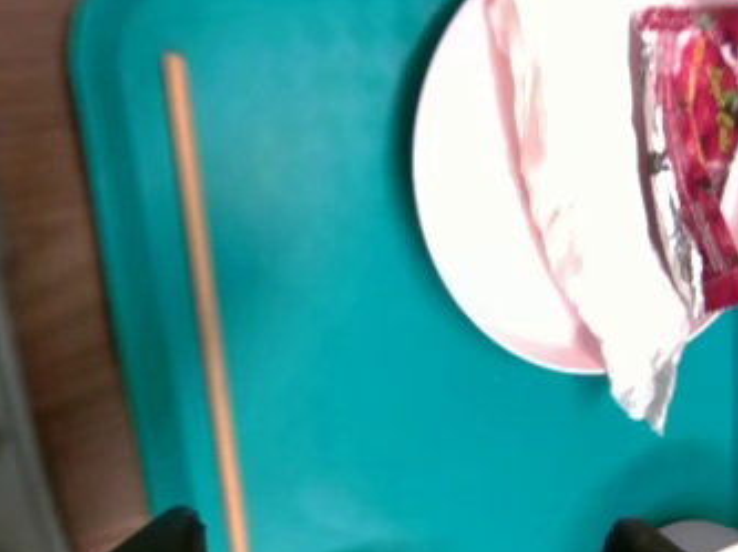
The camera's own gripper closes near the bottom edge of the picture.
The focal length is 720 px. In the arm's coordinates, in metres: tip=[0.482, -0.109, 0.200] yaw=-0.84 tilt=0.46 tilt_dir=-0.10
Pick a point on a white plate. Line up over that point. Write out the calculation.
White plate: at (470, 154)
Where the gripper would land: (225, 299)
Gap right in the image ≈ 0.094 m
Gap up in the image ≈ 0.058 m
Image right, in the arm's axes = (cos(yaw), sin(yaw)) = (cos(-0.84), sin(-0.84)) = (0.667, -0.745)
Image up, in the arm's axes = (-sin(yaw), cos(yaw)) = (0.745, 0.667)
Move = gap right × image right + gap up × image up = 0.094 × (0.667, -0.745) + 0.058 × (0.745, 0.667) = (0.106, -0.031) m
Goal = tip + move = (0.482, -0.109) + (0.106, -0.031) = (0.588, -0.140) m
Distance to move = √(0.106² + (-0.031)²) = 0.110 m
Lined up before the move (within 0.02 m)? 0.110 ≥ 0.02, so no
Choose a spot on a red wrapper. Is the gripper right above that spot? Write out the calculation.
Red wrapper: at (705, 154)
Where the gripper would land: (225, 299)
Gap right in the image ≈ 0.203 m
Gap up in the image ≈ 0.061 m
Image right, in the arm's axes = (cos(yaw), sin(yaw)) = (cos(-0.84), sin(-0.84)) = (0.667, -0.745)
Image up, in the arm's axes = (-sin(yaw), cos(yaw)) = (0.745, 0.667)
Move = gap right × image right + gap up × image up = 0.203 × (0.667, -0.745) + 0.061 × (0.745, 0.667) = (0.181, -0.111) m
Goal = tip + move = (0.482, -0.109) + (0.181, -0.111) = (0.663, -0.220) m
Distance to move = √(0.181² + (-0.111)²) = 0.212 m
Lined up (within 0.02 m)? 0.212 ≥ 0.02, so no
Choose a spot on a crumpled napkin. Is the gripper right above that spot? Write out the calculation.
Crumpled napkin: at (586, 178)
Where the gripper would land: (225, 299)
Gap right in the image ≈ 0.143 m
Gap up in the image ≈ 0.049 m
Image right, in the arm's axes = (cos(yaw), sin(yaw)) = (cos(-0.84), sin(-0.84)) = (0.667, -0.745)
Image up, in the arm's axes = (-sin(yaw), cos(yaw)) = (0.745, 0.667)
Move = gap right × image right + gap up × image up = 0.143 × (0.667, -0.745) + 0.049 × (0.745, 0.667) = (0.132, -0.074) m
Goal = tip + move = (0.482, -0.109) + (0.132, -0.074) = (0.614, -0.183) m
Distance to move = √(0.132² + (-0.074)²) = 0.151 m
Lined up (within 0.02 m)? 0.151 ≥ 0.02, so no
